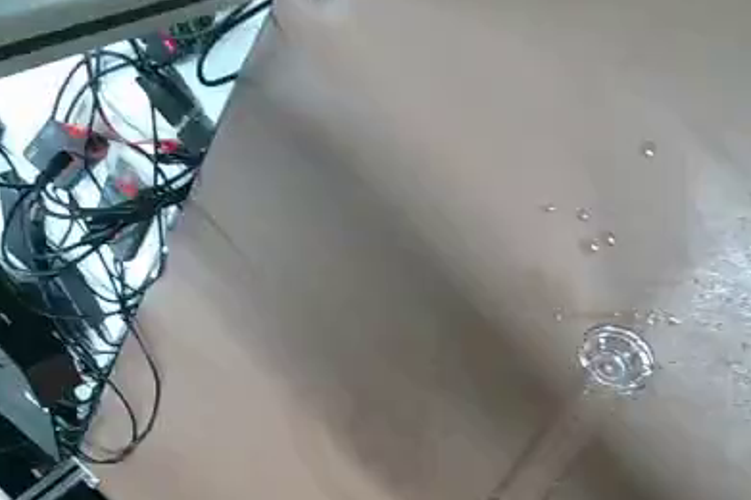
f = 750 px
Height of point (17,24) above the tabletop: 26.3 centimeters
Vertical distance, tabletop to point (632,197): 0.0 centimeters
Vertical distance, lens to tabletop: 46.6 centimeters
